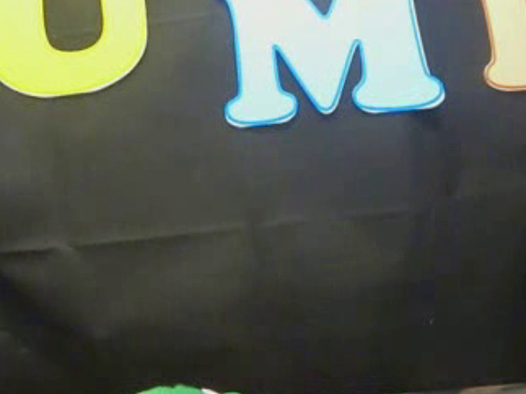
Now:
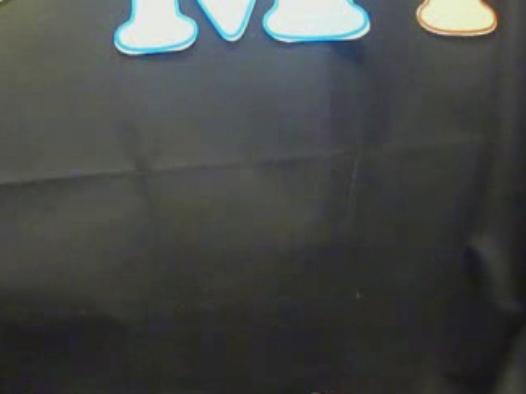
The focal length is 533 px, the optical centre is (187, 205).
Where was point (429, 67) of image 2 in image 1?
[495, 123]
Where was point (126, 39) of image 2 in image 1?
[235, 114]
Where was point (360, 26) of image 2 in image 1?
[436, 96]
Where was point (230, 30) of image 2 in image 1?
[325, 103]
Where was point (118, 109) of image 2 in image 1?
[230, 174]
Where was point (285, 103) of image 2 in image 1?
[373, 165]
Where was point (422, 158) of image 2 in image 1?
[489, 203]
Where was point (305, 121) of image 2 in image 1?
[390, 178]
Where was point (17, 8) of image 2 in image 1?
[135, 84]
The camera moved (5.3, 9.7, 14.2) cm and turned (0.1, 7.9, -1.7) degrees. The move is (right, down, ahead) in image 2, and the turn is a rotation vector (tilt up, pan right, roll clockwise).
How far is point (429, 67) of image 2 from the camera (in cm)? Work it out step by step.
Same point in image 1: (495, 123)
Lens distortion: too large to triangulate
Estimated depth ≈ 74.9 cm
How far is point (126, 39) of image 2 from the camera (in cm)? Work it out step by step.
Same point in image 1: (235, 114)
Lens distortion: too large to triangulate
Estimated depth ≈ 71.6 cm
